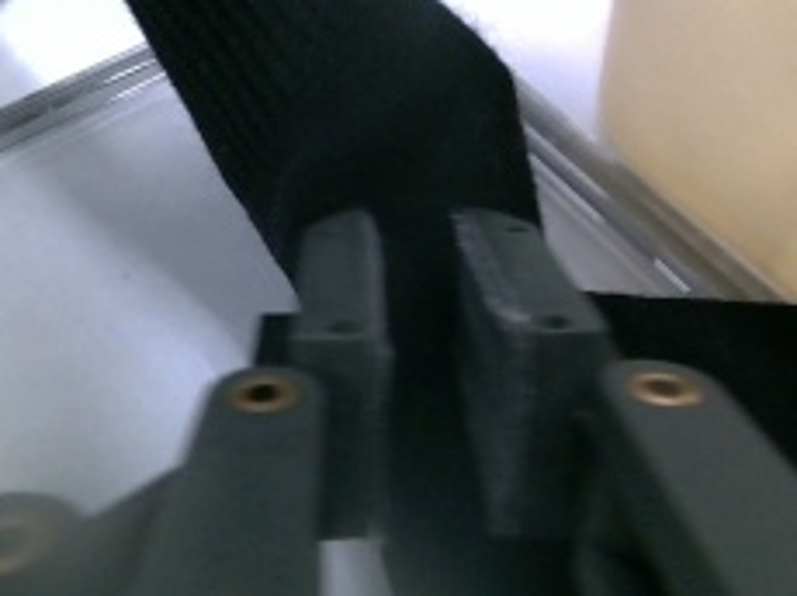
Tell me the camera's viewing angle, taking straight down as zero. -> ~30°.
